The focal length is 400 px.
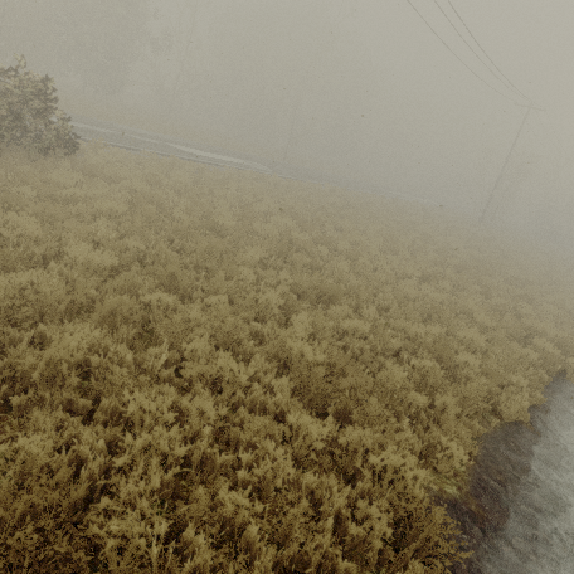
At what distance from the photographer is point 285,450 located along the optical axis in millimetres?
4887

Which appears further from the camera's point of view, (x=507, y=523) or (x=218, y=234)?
(x=218, y=234)

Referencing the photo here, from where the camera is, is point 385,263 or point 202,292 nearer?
point 202,292

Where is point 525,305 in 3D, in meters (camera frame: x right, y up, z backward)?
(7.42, -0.55, -11.82)

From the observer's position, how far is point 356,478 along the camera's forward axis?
5.07 metres

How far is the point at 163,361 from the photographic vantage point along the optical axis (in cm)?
564

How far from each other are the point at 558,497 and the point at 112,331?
271 inches

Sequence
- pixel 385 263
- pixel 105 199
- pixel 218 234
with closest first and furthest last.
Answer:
1. pixel 105 199
2. pixel 218 234
3. pixel 385 263

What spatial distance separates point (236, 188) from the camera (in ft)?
55.5

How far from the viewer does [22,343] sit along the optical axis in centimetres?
545

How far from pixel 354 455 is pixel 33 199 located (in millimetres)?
8644

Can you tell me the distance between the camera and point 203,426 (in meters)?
4.84

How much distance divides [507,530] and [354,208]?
61.5 ft

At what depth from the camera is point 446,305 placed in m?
11.0

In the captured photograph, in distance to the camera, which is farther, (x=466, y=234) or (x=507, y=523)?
(x=466, y=234)

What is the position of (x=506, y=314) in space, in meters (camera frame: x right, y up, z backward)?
(7.09, -0.85, -12.36)

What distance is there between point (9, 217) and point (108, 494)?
5872mm

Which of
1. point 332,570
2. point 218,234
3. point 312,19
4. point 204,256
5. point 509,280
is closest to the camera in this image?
point 332,570

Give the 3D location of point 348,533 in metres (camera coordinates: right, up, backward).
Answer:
(0.64, -2.44, -4.23)

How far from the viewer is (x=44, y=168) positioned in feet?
39.2
